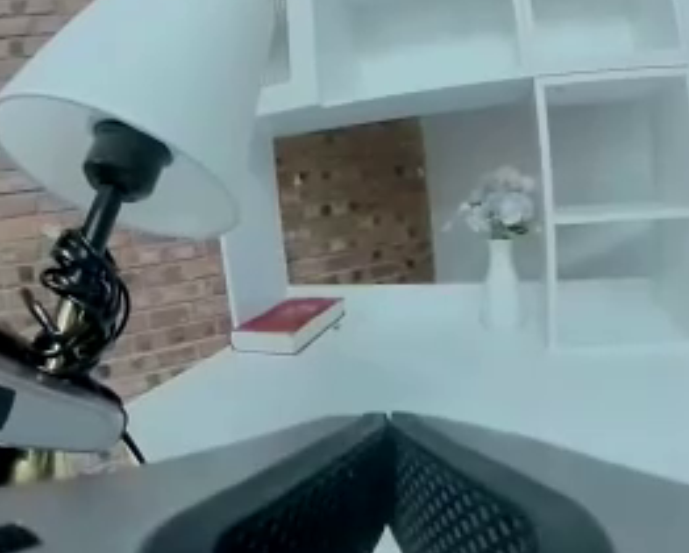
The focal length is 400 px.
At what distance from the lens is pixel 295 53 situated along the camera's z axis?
71.3 centimetres

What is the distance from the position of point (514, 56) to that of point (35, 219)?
1239 millimetres

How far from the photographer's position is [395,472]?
104mm

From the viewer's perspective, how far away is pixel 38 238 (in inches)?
35.90

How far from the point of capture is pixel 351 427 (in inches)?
4.01

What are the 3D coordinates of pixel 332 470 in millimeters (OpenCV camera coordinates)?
(-3, 43, 86)

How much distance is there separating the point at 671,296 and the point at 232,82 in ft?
2.832

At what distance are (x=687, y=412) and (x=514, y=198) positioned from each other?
47.8cm

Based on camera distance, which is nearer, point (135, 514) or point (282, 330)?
point (135, 514)

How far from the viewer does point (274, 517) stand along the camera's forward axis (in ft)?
0.236

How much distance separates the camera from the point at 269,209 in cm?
105.8

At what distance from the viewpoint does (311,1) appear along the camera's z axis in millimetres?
674

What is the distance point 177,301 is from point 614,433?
106.0 cm

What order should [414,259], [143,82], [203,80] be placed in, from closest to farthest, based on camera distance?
1. [143,82]
2. [203,80]
3. [414,259]

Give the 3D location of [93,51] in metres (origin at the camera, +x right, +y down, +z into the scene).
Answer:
(-0.125, -0.103, 0.160)

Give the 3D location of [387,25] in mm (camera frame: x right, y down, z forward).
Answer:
(95, -621, 862)

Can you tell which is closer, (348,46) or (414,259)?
(348,46)

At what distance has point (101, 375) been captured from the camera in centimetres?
102.1

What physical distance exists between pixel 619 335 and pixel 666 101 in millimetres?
469

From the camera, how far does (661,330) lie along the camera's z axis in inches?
24.80

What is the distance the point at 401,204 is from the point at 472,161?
0.301m

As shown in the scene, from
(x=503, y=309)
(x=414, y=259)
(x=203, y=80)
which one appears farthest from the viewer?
(x=414, y=259)

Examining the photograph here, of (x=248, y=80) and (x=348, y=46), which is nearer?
(x=248, y=80)
